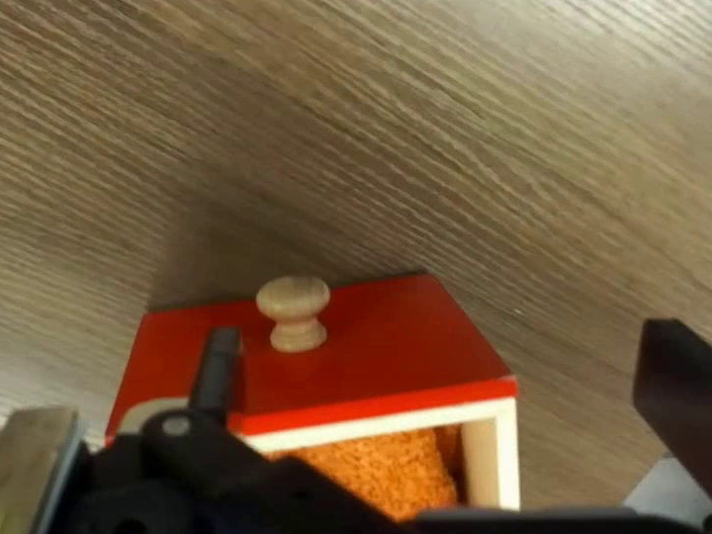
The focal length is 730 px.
[request] What's the z-distance of the spot at (303,393) from the camera? [centimeters] Number only.
[reply] 19.0
[request] What's the z-distance of the spot at (147,133) from the camera? [centimeters] Number only.
[reply] 25.4
[request] What's the z-distance of the spot at (74,533) from the camera? [centimeters] Number only.
[reply] 10.5
[request] What's the z-distance of the spot at (68,39) from the camera? [centimeters] Number only.
[reply] 23.9
[request] What's the z-distance of the spot at (628,60) from the camera? [centimeters] Number only.
[reply] 26.8
